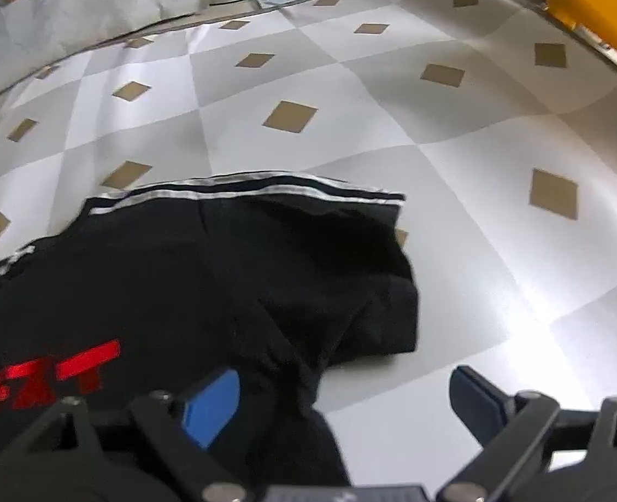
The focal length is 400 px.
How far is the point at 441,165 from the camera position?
31.6 centimetres

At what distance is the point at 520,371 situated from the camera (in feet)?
0.68

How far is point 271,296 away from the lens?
0.758ft

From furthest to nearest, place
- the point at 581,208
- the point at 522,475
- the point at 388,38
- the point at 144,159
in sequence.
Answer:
the point at 388,38, the point at 144,159, the point at 581,208, the point at 522,475

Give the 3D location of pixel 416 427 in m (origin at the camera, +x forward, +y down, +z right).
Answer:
(0.191, 0.091, 0.055)

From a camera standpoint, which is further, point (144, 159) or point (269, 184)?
point (144, 159)

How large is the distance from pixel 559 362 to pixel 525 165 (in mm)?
181

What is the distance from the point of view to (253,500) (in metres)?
0.05

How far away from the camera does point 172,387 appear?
20.3 cm

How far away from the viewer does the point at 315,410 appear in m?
0.19

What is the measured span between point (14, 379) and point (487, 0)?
70.5 centimetres

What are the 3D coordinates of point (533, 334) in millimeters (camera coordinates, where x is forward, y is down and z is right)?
(220, 50, 138)

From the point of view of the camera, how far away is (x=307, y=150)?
34.5 cm

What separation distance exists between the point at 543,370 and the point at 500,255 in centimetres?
8.6

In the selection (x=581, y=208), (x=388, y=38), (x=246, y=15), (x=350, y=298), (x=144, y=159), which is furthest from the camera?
(x=246, y=15)

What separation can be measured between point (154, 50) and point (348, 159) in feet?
1.48

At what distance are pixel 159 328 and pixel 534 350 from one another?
0.22 m

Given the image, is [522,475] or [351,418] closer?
[522,475]

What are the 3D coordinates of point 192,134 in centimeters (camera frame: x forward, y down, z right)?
(40.4, -12.3, -12.2)

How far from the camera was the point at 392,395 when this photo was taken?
204 mm

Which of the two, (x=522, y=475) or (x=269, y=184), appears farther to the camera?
(x=269, y=184)

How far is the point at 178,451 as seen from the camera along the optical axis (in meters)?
0.07

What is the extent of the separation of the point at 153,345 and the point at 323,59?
39.9 centimetres
